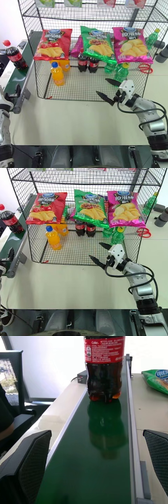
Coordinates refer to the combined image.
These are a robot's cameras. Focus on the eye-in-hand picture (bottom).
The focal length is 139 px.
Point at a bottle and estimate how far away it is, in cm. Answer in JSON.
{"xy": [104, 367], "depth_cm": 18.9}
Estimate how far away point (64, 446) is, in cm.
15.8
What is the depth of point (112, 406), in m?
0.229
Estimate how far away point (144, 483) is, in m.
0.114
